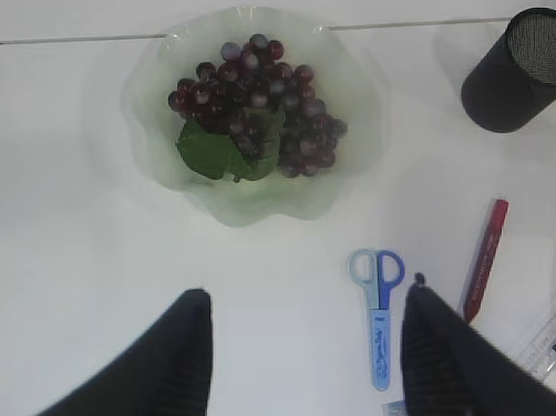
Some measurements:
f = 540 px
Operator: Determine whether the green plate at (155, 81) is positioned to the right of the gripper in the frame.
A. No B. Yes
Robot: A.
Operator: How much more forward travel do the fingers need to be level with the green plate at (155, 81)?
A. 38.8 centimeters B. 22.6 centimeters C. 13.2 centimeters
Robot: A.
